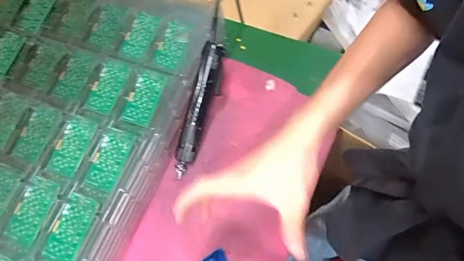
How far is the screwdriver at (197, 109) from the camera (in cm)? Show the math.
Opposite edges: (217, 43), (180, 178)
Real size across the line of sight ≈ 23.0 cm
Size in the image = √((217 − 180)² + (178 − 43)²) = 140 px
Focal length ≈ 350 px
Depth = focal length × real size / size in the image = 350 × 23.0 / 140 = 57.5 cm
